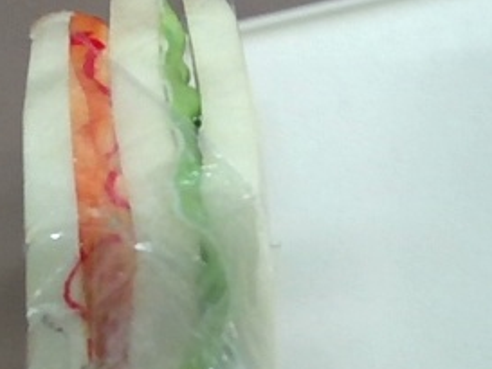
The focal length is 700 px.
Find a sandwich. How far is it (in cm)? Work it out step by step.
Location: (143, 303)
Endpoints: (26, 304), (271, 302)
Span in pixels = sqrt((271 - 26)^2 + (304 - 302)^2) = 245 px
Actual span: about 4.0 cm
Distance = focal length * actual span / span in pixels = 700 * 4.0 / 245 = 11.4 cm
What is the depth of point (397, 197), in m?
0.315
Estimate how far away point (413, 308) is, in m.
0.321
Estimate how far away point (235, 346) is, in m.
0.113
